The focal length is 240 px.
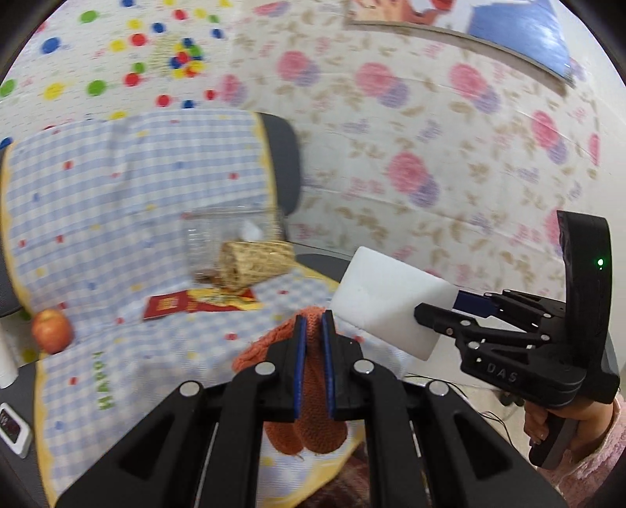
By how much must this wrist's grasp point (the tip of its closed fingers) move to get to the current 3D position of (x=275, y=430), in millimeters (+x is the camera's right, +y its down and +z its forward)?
(-20, 57, -22)

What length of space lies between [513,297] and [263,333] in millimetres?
308

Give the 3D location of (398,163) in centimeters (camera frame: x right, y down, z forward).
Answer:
(22.3, -26.1, 56.1)

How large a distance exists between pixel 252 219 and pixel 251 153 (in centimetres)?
14.7

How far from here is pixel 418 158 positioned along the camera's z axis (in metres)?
0.54

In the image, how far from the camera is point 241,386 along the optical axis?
65 millimetres

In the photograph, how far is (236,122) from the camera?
0.44 m

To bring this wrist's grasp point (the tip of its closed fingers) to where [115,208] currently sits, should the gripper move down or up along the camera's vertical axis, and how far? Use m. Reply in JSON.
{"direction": "up", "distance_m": 0.123}

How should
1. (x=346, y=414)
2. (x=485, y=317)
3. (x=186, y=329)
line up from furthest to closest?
(x=186, y=329) → (x=485, y=317) → (x=346, y=414)

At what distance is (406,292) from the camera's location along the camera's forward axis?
191 mm

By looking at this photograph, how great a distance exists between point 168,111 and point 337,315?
1.536ft

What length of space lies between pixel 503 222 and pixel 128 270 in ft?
2.82

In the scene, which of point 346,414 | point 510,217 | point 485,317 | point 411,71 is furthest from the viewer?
point 510,217

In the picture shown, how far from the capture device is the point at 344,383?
0.07 metres

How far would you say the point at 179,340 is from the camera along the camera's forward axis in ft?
0.93

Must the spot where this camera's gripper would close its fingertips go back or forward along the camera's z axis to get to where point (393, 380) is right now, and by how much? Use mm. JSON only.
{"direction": "back", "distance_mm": 62}

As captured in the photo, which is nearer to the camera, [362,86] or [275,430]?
[275,430]

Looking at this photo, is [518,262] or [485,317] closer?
[485,317]

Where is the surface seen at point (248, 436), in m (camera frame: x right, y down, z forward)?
(-0.016, 0.042, 0.046)

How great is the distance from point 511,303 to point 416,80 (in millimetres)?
597

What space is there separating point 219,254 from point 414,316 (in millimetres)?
389

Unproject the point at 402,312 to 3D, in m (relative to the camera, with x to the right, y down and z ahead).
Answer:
(0.075, 0.041, 0.188)

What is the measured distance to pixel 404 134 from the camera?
0.52m

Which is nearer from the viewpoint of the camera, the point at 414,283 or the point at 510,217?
the point at 414,283

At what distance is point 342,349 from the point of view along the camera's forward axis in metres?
0.09

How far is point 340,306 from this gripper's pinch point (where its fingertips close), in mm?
83

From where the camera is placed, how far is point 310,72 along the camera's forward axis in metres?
0.53
